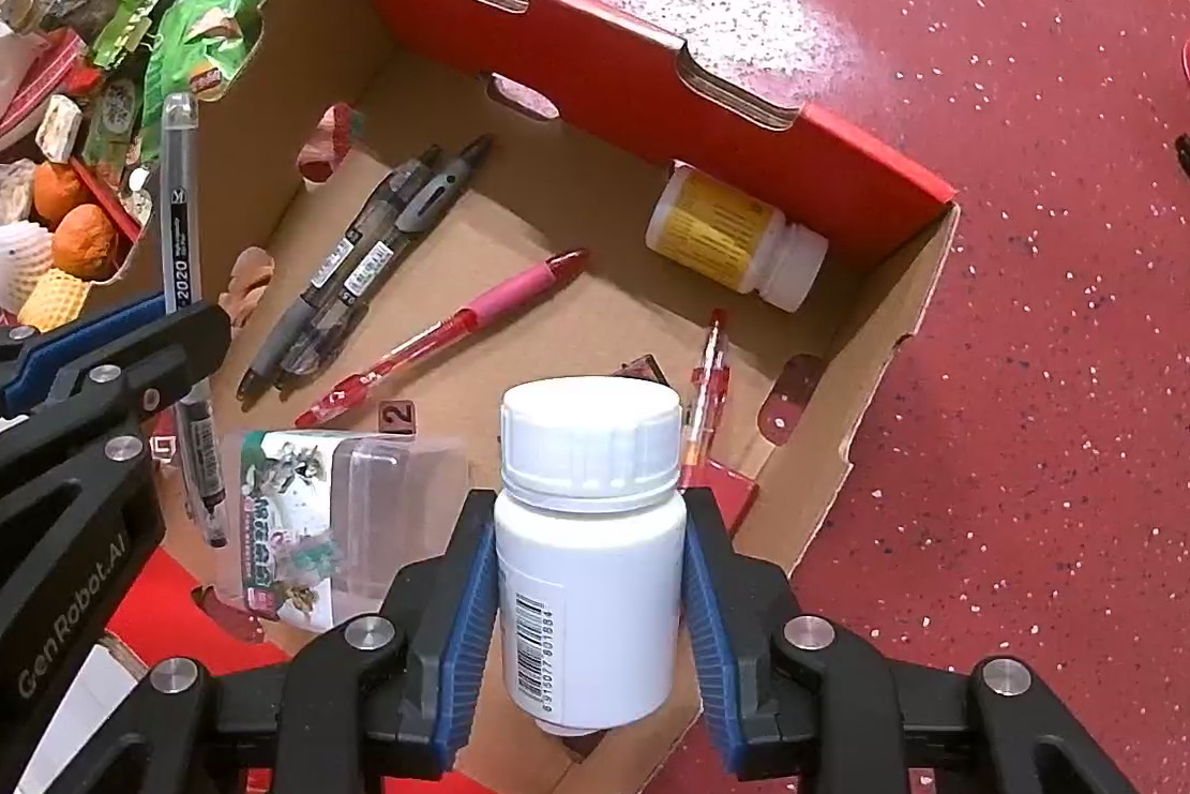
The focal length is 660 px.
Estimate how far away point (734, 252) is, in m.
0.229
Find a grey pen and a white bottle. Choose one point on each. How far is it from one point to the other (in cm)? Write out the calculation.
Grey pen: pixel (437, 196), depth ≈ 26.7 cm
White bottle: pixel (586, 511), depth ≈ 9.5 cm
Offset in the image plane ≈ 10.6 cm
Depth offset = 26.7 − 9.5 = 17.2 cm
Total distance = √(offset in the image plane² + depth offset²) = √(10.6² + 17.2²) = 20.2 cm
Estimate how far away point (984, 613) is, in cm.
23.4
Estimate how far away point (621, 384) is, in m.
0.111
